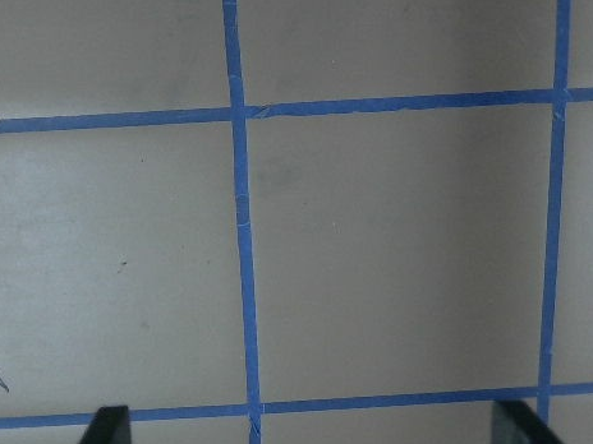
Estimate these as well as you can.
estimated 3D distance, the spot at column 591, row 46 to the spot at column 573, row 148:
8 cm
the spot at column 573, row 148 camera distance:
46 cm
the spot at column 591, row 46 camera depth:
44 cm
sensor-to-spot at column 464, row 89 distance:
44 cm
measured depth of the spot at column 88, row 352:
47 cm
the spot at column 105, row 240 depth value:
45 cm
